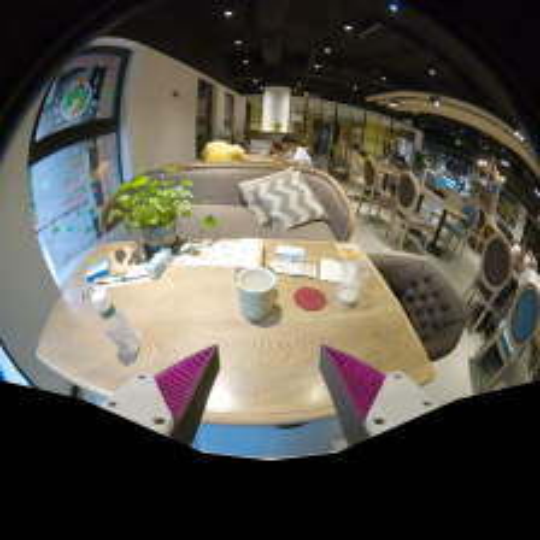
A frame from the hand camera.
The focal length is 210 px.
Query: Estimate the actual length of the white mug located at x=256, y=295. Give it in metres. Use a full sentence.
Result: The overall length of the white mug located at x=256, y=295 works out to 0.124 metres.
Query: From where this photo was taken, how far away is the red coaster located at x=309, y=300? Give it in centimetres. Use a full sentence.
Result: The red coaster located at x=309, y=300 appears at a camera distance of 55.6 centimetres.
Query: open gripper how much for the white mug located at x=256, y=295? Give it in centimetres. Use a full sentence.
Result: A grasp on the white mug located at x=256, y=295 requires a jaw opening of about 7.8 centimetres.
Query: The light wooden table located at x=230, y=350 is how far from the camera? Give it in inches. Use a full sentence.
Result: Seen from the camera, the light wooden table located at x=230, y=350 lies at a depth of 16.5 inches.
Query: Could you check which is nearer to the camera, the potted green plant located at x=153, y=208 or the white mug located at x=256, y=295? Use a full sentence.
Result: Between the potted green plant located at x=153, y=208 and the white mug located at x=256, y=295, the lens is nearest to the white mug.
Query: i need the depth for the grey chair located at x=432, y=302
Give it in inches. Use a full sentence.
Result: The camera is separated from the grey chair located at x=432, y=302 by 28.8 inches.
